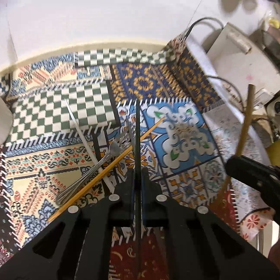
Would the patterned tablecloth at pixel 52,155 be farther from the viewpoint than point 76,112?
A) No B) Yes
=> A) No
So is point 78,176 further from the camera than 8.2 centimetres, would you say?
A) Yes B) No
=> A) Yes
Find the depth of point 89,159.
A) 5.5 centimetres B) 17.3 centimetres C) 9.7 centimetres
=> B) 17.3 centimetres
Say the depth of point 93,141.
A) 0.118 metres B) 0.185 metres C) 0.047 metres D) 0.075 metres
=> B) 0.185 metres
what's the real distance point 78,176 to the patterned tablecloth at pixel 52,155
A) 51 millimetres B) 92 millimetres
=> A) 51 millimetres
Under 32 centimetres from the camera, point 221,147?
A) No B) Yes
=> B) Yes
